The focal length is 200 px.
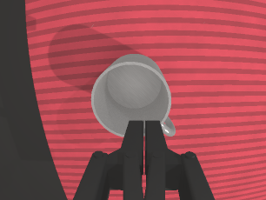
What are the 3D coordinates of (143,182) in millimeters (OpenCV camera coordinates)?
(18, 161, 364)

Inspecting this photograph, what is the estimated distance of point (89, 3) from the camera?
0.875ft

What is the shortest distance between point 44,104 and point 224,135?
0.32 m

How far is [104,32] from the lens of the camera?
0.28 metres

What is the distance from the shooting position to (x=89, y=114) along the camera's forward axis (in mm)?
323

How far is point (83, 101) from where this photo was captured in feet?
1.04

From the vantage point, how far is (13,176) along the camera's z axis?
1.45 m

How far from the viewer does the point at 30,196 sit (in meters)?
1.52

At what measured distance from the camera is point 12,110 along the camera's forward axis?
1.24m

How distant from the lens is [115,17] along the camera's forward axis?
0.894 feet

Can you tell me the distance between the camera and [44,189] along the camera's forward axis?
1.47 metres

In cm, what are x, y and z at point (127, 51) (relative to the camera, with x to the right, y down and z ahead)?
(-0.9, -7.2, 28.8)

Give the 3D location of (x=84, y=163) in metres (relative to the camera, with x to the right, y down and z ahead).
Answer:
(-0.094, 0.120, 0.356)

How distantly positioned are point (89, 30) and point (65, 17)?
45 mm
